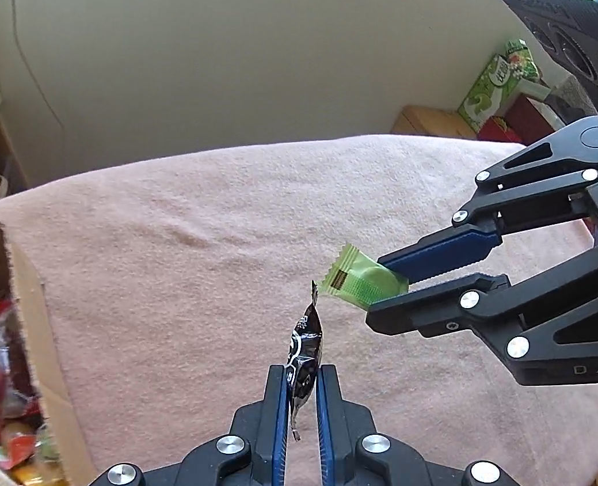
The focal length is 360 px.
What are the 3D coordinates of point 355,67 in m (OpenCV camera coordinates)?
(0.127, -0.406, 0.737)

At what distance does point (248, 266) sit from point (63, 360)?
0.127 metres

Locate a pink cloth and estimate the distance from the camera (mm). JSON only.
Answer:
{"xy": [194, 259], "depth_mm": 210}

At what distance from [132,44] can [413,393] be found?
0.650 meters

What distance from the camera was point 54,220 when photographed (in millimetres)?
199

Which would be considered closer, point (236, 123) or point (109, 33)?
point (109, 33)

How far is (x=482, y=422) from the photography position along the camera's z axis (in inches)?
7.44

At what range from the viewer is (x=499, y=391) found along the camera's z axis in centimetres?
20.3

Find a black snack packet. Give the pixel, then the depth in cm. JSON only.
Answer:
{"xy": [304, 349], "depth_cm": 11.7}

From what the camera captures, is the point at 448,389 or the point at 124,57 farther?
the point at 124,57

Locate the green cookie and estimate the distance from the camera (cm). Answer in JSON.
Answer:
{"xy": [364, 283], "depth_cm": 12.5}

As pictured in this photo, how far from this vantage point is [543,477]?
0.565 ft

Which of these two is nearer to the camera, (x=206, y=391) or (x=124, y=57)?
(x=206, y=391)

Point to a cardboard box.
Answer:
[24, 306]

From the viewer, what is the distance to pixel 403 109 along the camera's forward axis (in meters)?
0.893

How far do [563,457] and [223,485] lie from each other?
28.5cm

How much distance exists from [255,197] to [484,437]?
0.229 meters

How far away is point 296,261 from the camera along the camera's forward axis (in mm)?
227

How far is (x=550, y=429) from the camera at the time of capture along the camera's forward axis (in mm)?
195

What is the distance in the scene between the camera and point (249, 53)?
62.0cm

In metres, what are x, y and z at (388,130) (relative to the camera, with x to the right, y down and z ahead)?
(0.252, -0.327, 0.958)
